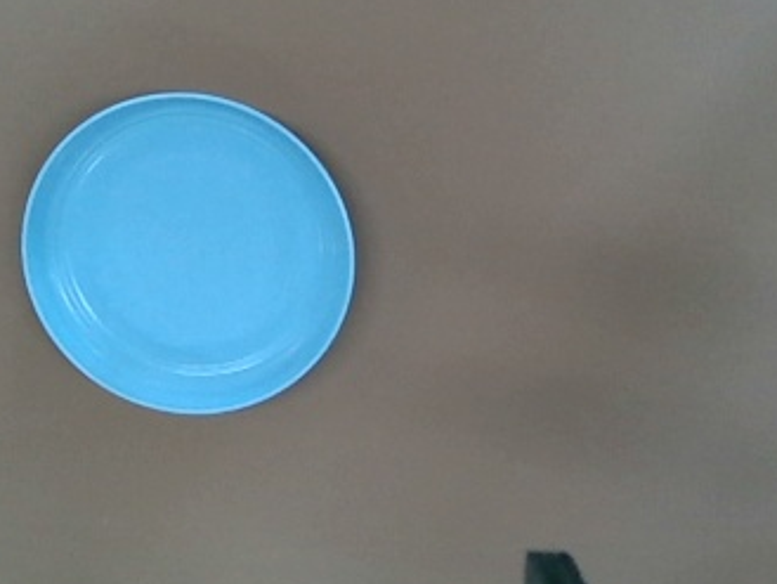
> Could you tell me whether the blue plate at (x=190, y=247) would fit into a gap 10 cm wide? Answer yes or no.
No
